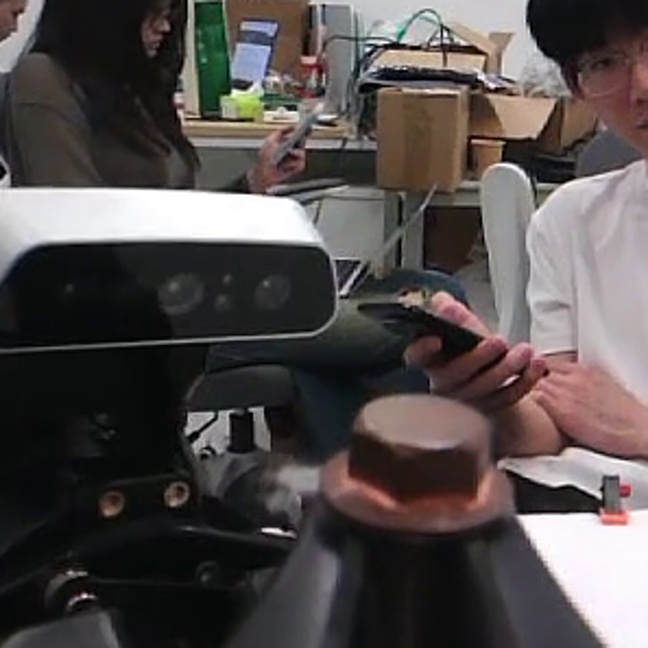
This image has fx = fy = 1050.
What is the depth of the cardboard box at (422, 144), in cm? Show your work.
Real span ~ 18.7 cm
Endpoints: (422, 90), (422, 188)
Apparent span = 188 - 90 = 98 px
Distance from the camera = focal length * real span / apparent span = 1050 * 18.7 / 98 = 200.4 cm
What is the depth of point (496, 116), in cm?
209.9
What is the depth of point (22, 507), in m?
0.196
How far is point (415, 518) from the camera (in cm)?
9.7
